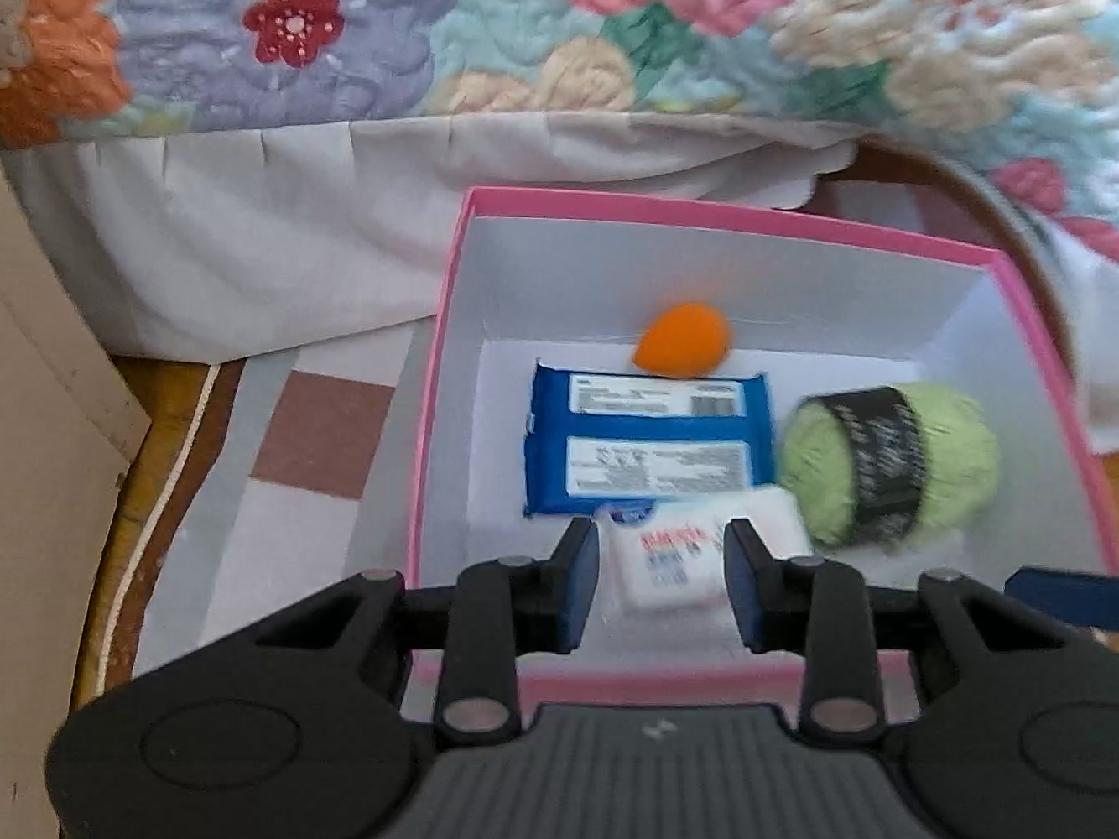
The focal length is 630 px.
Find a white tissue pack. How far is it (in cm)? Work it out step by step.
Location: (692, 548)
Endpoints: (694, 498), (724, 602)
Size in pixels = √((724 − 694)² + (602 − 498)²) = 108 px
True size ≈ 4.3 cm
Distance from the camera = focal length × true size ÷ size in pixels = 630 × 4.3 ÷ 108 = 25.1 cm
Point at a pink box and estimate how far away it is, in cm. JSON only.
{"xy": [1057, 374], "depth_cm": 26.1}
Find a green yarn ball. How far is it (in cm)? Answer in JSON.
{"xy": [893, 464], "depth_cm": 26.0}
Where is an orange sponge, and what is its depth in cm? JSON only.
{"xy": [681, 338], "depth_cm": 31.0}
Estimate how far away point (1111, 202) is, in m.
0.257
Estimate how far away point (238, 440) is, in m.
0.275
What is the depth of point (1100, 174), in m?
0.247
